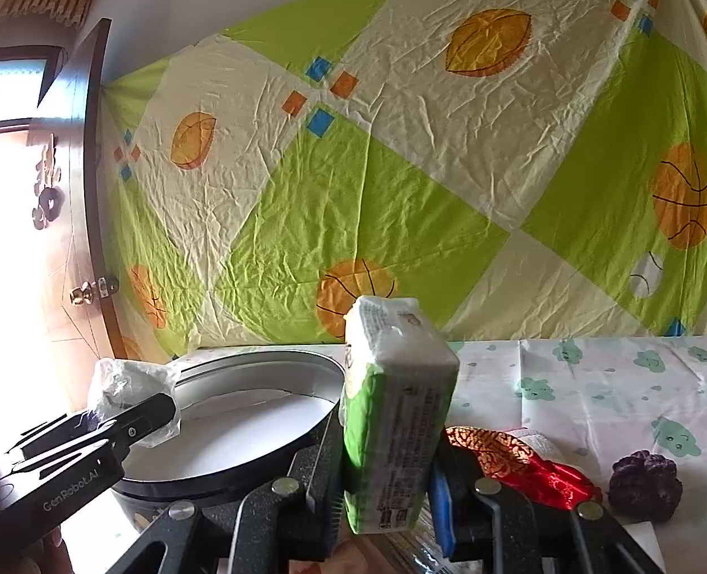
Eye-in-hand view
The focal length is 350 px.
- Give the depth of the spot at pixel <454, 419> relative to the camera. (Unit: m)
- Approximately 0.308 m.
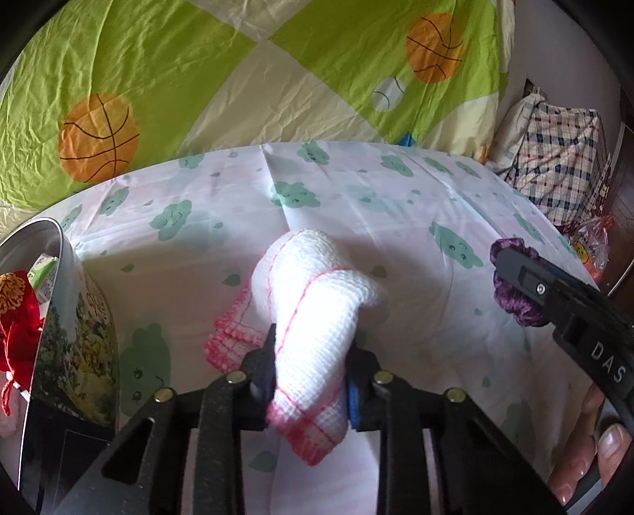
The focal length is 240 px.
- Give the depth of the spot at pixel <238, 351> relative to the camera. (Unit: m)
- Approximately 0.118 m.
